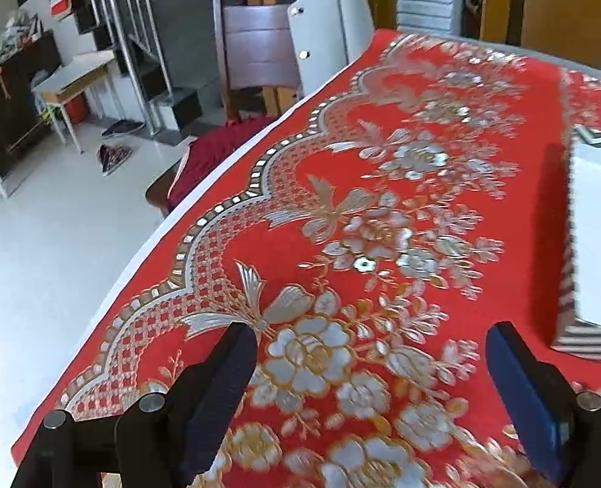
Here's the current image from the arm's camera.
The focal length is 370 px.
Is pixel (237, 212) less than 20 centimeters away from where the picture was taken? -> No.
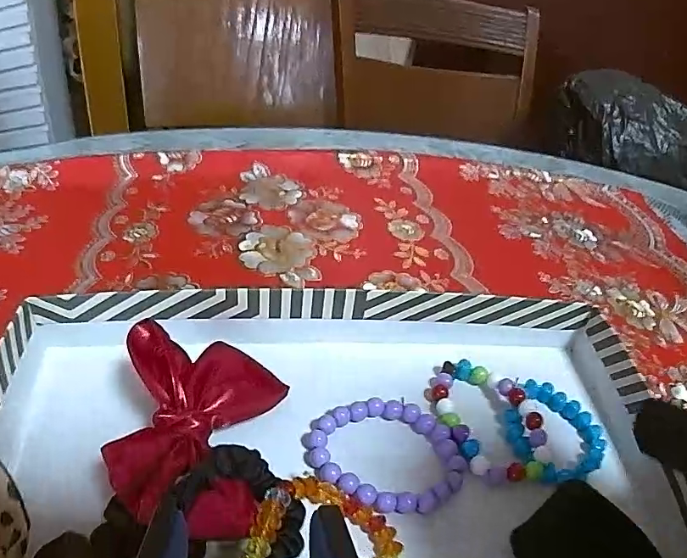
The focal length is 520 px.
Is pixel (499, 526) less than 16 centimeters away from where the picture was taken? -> No.
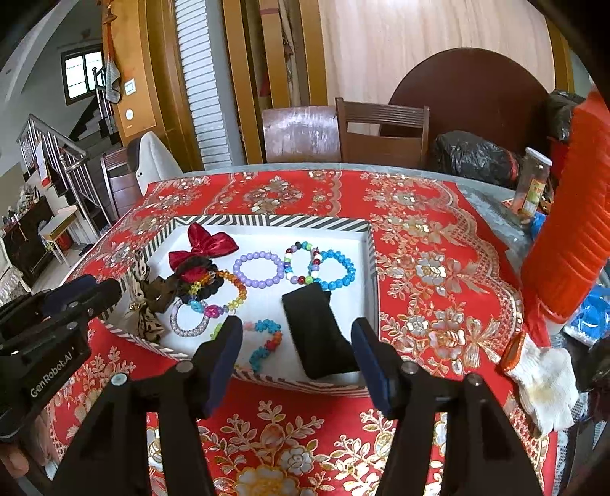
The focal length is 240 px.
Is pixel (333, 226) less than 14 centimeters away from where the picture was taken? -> No.
